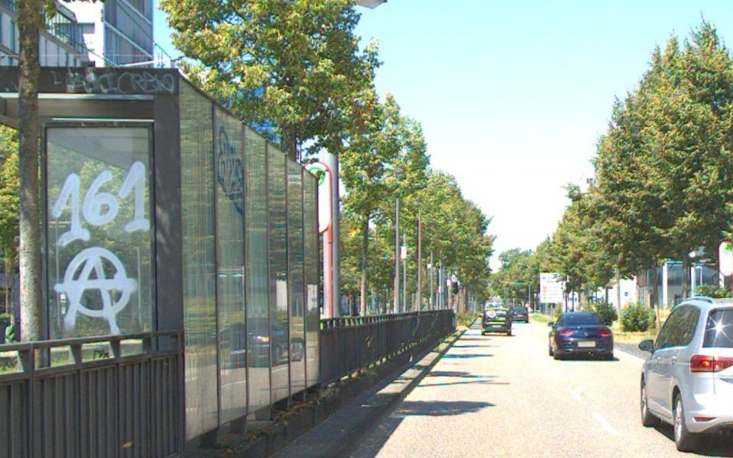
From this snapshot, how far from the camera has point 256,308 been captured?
12.1m

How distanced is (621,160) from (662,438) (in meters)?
43.7

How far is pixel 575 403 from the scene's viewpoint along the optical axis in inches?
793

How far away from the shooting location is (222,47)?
17.9 meters

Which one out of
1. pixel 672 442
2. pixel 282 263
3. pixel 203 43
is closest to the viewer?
pixel 282 263

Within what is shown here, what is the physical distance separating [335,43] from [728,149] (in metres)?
33.6

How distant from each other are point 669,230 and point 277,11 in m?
41.2

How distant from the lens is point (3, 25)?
8692 mm

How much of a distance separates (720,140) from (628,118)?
435 inches

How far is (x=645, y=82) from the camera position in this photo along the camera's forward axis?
5737 centimetres

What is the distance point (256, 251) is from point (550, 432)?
5342 mm

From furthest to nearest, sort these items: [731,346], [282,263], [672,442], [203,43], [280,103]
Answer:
[203,43] → [280,103] → [672,442] → [282,263] → [731,346]

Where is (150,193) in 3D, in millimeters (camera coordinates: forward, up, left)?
(9709, 250, 1610)

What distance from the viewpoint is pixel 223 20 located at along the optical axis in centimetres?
1801

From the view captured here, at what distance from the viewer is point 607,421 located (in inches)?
674

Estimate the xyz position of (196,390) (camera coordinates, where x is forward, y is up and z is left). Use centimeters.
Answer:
(947, -115, 126)

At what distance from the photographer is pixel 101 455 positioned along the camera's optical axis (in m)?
7.08

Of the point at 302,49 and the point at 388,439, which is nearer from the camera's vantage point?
the point at 388,439

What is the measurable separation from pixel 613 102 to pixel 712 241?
12.6 metres

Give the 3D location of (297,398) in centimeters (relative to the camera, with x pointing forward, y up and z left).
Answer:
(1466, -188, 79)

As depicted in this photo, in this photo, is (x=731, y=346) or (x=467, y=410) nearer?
(x=731, y=346)

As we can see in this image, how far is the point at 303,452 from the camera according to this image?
12.2 meters

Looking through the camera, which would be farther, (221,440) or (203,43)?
(203,43)
